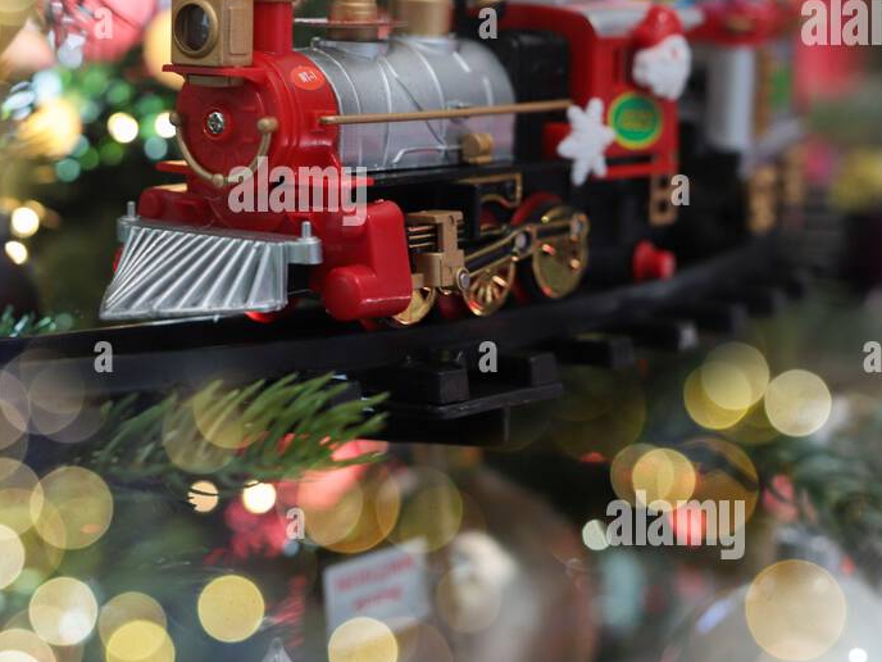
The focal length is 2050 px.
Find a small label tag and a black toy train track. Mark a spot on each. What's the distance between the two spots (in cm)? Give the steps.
Small label tag: at (378, 588), depth: about 55.4 cm
Black toy train track: at (386, 359), depth: about 49.2 cm
Difference in the image plane: about 6.5 cm
Depth difference = 55.4 - 49.2 = 6.2 cm
Distance = sqrt(difference in the image plane^2 + depth difference^2) = sqrt(6.5^2 + 6.2^2) = 9.0 cm
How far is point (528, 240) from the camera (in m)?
0.525
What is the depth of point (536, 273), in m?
0.534
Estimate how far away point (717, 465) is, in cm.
56.4
